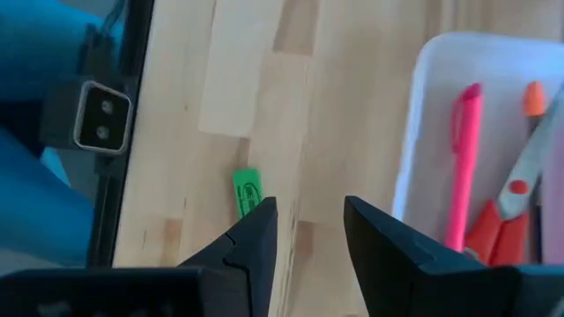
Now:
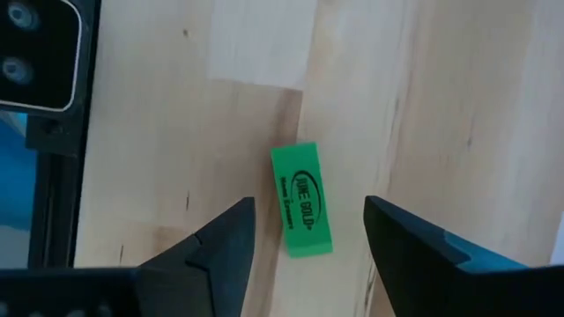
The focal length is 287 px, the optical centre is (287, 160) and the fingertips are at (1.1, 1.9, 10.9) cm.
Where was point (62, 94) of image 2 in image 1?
[118, 142]
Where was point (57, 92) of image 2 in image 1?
[117, 142]
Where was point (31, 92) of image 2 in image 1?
[104, 142]
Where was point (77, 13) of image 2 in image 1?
[129, 101]
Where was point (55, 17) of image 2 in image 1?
[119, 105]
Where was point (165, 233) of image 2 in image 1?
[171, 221]
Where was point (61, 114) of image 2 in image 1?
[116, 153]
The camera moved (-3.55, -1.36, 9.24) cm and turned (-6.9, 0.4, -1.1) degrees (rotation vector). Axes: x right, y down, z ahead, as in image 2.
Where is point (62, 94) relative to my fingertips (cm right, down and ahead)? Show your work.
In image 1: (118, 142)
Lens distortion: small
With the camera's turn undone = (118, 142) rotated by (6.9, -0.4, 1.1) degrees = (113, 103)
Disparity in x = 113 - 62 = 51 px
Pixels from centre = 113 - 287 = -174 px
Depth = (focal length · move right - pixels from centre · move ahead) / disparity = (287 · (-3.55) - (-174) · 9.24) / 51 = (-1018.85 - (-1607.76)) / 51 = 588.91 / 51 = 11.5 cm
Right of the camera = (x - centre x) · depth / focal length = (62 - 287) · 11.5 / 287 = -9.0 cm
Down from the camera = (y - centre y) · depth / focal length = (94 - 160) · 11.5 / 287 = -2.6 cm
From the fingertips = (right, down, depth) - fingertips = (-9.0, -2.6, 11.5) - (1.1, 1.9, 10.9) = (-10.1, -4.5, 0.6) cm
Would closing now pinch that exact spot? no
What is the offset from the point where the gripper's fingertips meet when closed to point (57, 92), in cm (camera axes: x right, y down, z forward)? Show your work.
In image 1: (117, 142)
Lens distortion: small
With the camera's turn undone = (117, 142) rotated by (6.9, -0.4, 1.1) degrees = (112, 103)
Disparity in x = 112 - 57 = 55 px
Pixels from centre = 112 - 287 = -175 px
Depth = (focal length · move right - pixels from centre · move ahead) / disparity = (287 · (-3.55) - (-175) · 9.24) / 55 = (-1018.85 - (-1617)) / 55 = 598.15 / 55 = 10.9 cm
Right of the camera ≈ -8.9 cm
Down from the camera ≈ -2.6 cm
From the fingertips = (right, down, depth) - fingertips = (-8.9, -2.6, 10.9) - (1.1, 1.9, 10.9) = (-10.0, -4.5, 0.0) cm
Would closing now pinch that exact spot? no
